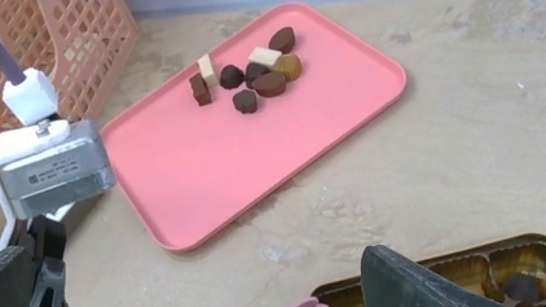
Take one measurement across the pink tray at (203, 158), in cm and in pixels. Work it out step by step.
Actual size: about 30.6 cm
Edge pixels: (129, 202), (355, 37)
Apparent size = sqrt((355 - 129)^2 + (202 - 37)^2) = 280 px
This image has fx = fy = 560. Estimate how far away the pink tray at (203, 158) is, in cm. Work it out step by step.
Depth = focal length * actual size / apparent size = 560 * 30.6 / 280 = 61.2 cm
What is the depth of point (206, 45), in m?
0.708
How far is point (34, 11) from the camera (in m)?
0.704
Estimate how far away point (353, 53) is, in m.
0.610
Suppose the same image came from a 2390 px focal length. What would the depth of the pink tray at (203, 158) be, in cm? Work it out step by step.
Depth = focal length * actual size / apparent size = 2390 * 30.6 / 280 = 261.2 cm
